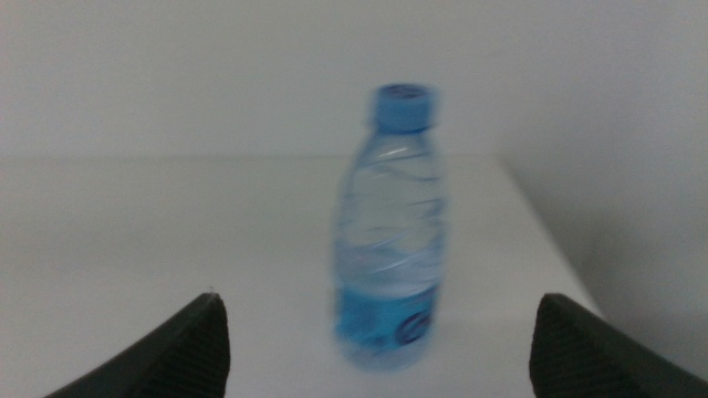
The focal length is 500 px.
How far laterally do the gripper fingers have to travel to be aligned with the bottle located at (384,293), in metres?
0.011 metres to the right
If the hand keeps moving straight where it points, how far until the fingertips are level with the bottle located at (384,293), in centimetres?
approximately 14.2 centimetres
